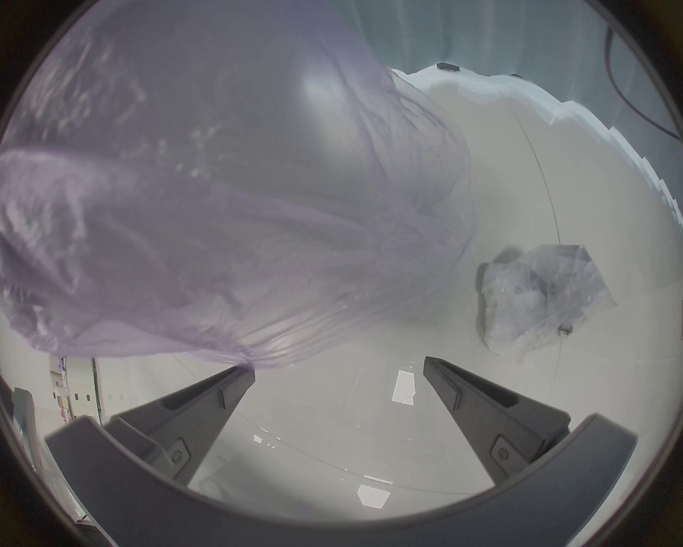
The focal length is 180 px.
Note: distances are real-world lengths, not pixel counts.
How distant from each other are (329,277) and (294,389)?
14.1 centimetres

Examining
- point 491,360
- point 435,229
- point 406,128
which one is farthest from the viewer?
point 406,128

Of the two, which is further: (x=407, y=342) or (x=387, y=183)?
(x=387, y=183)

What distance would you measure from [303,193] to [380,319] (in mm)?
195

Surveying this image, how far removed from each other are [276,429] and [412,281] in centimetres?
25.0

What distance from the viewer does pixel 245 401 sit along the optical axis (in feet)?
0.686

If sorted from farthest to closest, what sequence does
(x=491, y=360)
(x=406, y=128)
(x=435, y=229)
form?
(x=406, y=128) > (x=435, y=229) > (x=491, y=360)

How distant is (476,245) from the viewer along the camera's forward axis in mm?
187

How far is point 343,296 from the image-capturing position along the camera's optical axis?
21.1 centimetres

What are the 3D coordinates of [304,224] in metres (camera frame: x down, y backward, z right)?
(-0.064, -0.230, -0.046)

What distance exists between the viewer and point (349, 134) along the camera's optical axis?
0.272 metres

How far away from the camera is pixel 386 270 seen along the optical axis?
215mm

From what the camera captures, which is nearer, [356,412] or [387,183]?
[356,412]

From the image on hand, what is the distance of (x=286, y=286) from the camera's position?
8.82 inches

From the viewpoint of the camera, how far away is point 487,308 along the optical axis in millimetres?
153

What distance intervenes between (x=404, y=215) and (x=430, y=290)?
100mm

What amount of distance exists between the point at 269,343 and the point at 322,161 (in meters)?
0.273

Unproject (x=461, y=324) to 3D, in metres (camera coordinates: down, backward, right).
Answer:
(0.054, -0.171, 0.129)

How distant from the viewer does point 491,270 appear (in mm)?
160

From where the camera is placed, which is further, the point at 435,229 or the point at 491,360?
the point at 435,229

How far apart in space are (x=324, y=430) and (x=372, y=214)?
0.262m

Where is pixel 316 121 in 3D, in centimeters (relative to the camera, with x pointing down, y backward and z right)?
(-31.3, -31.1, -5.0)

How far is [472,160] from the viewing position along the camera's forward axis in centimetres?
21.2
